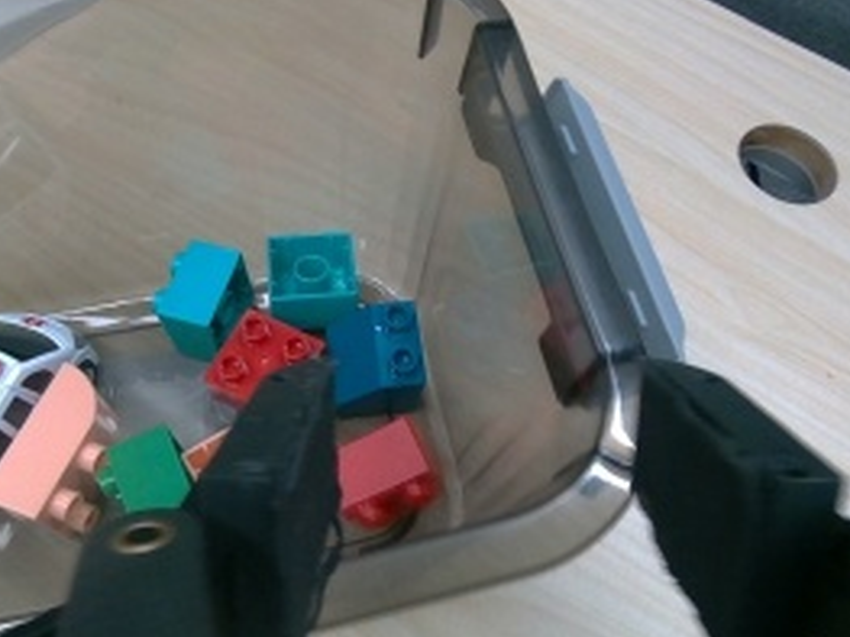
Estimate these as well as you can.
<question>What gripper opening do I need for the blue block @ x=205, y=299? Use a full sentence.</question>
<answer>A gripper closing on the blue block @ x=205, y=299 needs an opening of about 0.025 m.</answer>
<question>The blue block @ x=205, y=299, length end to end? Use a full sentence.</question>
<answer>The physical length of the blue block @ x=205, y=299 comes to roughly 0.037 m.</answer>
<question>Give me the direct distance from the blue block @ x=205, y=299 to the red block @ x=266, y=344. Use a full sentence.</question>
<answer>The estimated distance from the red block @ x=266, y=344 to the blue block @ x=205, y=299 is 0.026 m.</answer>
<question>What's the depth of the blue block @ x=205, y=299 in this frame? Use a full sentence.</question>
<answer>The z-distance from the camera to the blue block @ x=205, y=299 is 0.240 m.</answer>
